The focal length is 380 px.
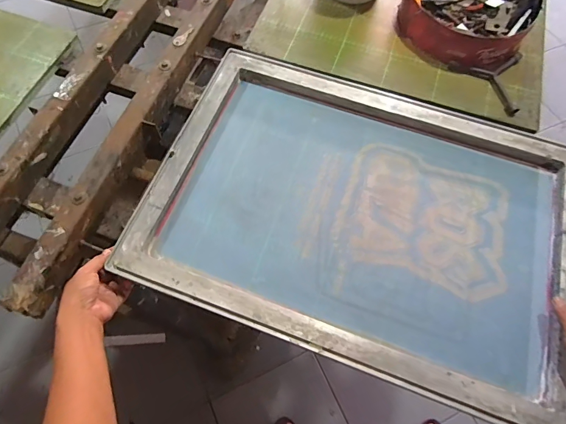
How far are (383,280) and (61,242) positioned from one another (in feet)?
1.589

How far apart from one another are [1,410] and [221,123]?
131.4 centimetres

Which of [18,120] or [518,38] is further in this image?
[518,38]

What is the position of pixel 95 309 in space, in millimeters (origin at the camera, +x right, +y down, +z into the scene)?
(-253, 131, 506)

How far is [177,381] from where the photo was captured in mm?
1300

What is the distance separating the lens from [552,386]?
52.8 cm

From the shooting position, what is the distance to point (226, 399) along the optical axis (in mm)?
1301

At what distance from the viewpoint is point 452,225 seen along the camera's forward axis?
0.636 meters

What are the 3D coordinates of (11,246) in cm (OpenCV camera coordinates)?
(-45.8, 5.7, 62.5)

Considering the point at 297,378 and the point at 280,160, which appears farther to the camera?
the point at 297,378

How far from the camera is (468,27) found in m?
0.789

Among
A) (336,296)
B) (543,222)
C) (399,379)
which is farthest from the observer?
(543,222)

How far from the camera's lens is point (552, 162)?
0.675 metres

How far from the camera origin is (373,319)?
57.1 centimetres

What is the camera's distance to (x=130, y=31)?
753mm

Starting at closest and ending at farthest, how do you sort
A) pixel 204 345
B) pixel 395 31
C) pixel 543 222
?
pixel 543 222, pixel 395 31, pixel 204 345

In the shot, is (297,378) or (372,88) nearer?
(372,88)

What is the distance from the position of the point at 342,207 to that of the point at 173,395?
1.012 meters

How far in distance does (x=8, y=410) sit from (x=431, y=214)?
1.498 meters

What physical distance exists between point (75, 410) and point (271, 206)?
1.236ft

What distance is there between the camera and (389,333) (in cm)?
56.7

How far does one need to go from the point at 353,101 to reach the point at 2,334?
1.486m

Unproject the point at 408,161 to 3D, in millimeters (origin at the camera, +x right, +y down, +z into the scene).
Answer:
(219, -89, 679)
